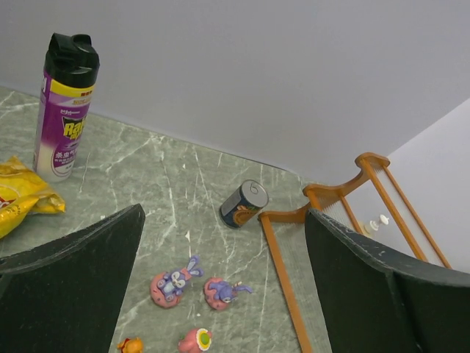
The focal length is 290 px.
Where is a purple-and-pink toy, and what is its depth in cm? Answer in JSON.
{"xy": [167, 286], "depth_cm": 50.6}
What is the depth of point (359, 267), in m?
0.083
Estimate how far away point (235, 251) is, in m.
0.666
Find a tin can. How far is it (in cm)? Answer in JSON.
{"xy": [248, 198], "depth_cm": 63.5}
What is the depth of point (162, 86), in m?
0.657
